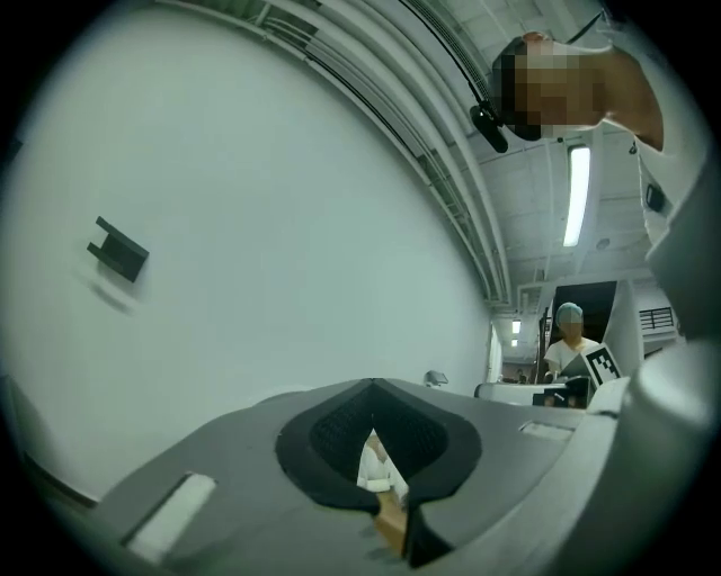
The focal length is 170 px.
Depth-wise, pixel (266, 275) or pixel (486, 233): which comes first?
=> pixel (266, 275)
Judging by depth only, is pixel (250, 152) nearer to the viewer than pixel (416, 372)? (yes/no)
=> yes
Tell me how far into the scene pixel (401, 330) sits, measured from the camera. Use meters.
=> approximately 0.975 m
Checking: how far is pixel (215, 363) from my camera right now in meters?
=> approximately 0.378 m
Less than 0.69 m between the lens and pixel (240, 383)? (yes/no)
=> yes
